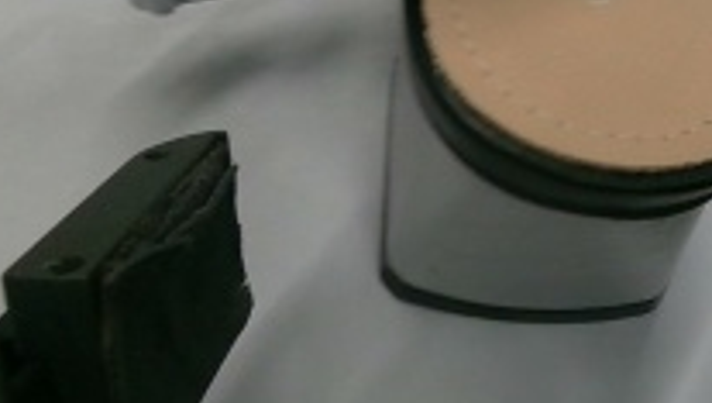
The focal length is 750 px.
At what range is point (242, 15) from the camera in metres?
0.158

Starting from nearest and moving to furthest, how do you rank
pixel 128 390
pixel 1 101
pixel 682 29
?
1. pixel 128 390
2. pixel 682 29
3. pixel 1 101

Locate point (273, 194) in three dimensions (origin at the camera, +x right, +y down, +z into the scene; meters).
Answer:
(-0.014, -0.001, 0.140)

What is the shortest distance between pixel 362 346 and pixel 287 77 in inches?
2.23

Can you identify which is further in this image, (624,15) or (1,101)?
(1,101)

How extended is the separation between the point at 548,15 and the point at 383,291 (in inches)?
2.23

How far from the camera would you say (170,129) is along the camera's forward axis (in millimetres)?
145

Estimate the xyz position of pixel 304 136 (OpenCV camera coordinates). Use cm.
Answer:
(-0.9, -1.3, 14.6)

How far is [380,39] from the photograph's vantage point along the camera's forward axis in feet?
0.515

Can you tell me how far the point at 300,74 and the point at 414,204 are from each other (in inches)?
1.83

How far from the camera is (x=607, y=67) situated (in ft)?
0.310

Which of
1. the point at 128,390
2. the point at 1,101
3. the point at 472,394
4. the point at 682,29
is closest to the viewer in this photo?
the point at 128,390

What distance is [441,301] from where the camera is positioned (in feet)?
0.424

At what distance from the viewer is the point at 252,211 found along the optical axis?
0.453 feet

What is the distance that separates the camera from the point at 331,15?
15.9cm

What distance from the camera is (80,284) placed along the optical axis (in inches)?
2.76

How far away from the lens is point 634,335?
0.424 feet

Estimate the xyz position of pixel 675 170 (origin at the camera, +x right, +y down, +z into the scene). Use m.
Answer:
(0.039, -0.004, 0.086)

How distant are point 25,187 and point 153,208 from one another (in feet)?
0.214

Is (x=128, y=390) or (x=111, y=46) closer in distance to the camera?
(x=128, y=390)

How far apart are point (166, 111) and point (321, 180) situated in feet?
0.106

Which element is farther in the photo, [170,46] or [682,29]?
[170,46]

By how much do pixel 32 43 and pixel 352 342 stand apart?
0.281 feet
